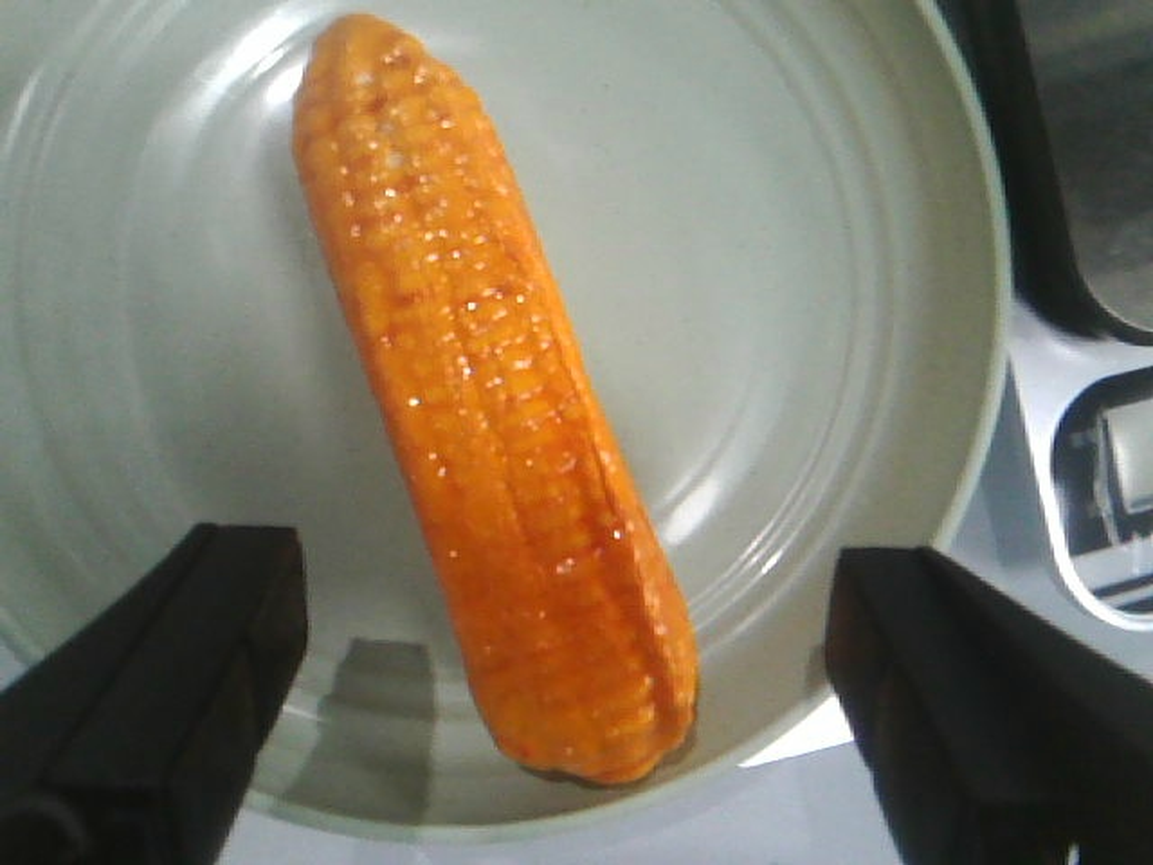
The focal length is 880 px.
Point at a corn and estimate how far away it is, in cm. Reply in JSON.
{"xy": [566, 604], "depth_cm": 14.0}
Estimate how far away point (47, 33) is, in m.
0.157
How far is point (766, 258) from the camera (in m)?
0.187
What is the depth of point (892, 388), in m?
0.180
